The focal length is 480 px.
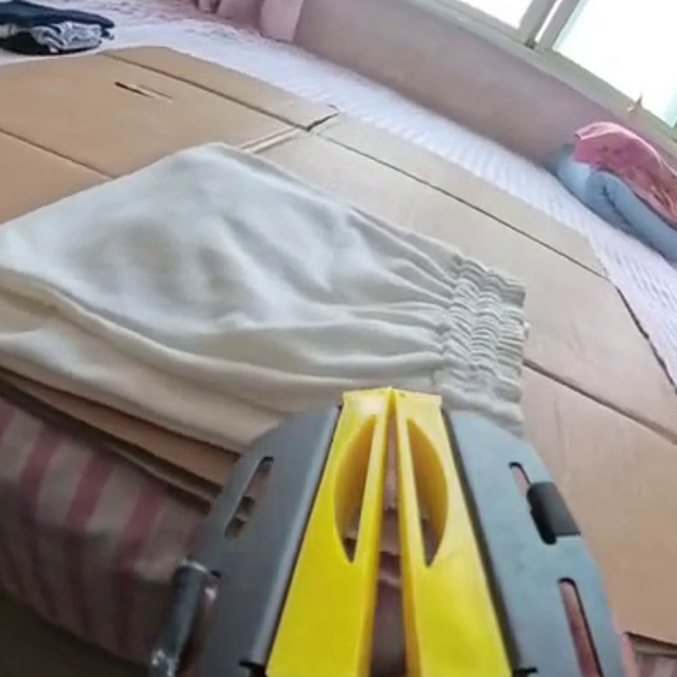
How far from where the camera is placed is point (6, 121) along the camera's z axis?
57.7 centimetres

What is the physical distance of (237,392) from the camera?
12.14 inches

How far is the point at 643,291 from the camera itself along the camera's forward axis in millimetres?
1191

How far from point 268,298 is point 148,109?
62.9 cm

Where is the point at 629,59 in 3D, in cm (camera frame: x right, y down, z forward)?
(160.2, -167.0, 224.6)

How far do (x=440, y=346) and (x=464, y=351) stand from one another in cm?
2.2

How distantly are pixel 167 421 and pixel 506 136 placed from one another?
8.473ft

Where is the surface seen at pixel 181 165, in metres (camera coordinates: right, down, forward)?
(-0.173, -0.191, 0.509)

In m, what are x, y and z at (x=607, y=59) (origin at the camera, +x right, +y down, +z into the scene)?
(1.471, -1.655, 2.284)

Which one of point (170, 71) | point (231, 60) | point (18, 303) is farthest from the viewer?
point (231, 60)

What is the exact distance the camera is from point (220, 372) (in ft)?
1.008

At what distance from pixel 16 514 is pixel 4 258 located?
192mm

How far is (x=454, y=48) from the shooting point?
89.53 inches

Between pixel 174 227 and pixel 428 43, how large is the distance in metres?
2.463

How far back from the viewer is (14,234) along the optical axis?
35.1 cm

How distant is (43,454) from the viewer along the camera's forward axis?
0.987 feet

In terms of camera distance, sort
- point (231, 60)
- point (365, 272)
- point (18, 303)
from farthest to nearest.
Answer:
point (231, 60) → point (365, 272) → point (18, 303)

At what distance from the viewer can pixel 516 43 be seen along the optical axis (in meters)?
2.210

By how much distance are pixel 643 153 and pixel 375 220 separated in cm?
199.0

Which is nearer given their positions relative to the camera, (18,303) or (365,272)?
(18,303)

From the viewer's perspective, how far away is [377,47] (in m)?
2.354

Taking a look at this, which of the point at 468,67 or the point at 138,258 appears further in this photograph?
the point at 468,67

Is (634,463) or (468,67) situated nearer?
(634,463)
